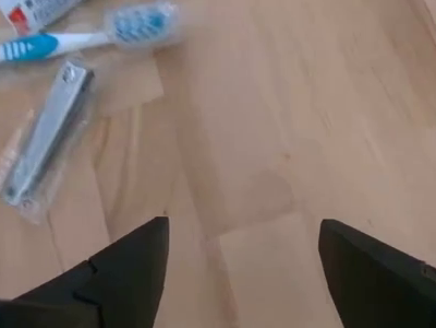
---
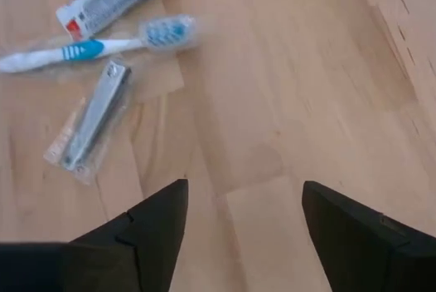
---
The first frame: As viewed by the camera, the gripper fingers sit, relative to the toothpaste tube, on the right.
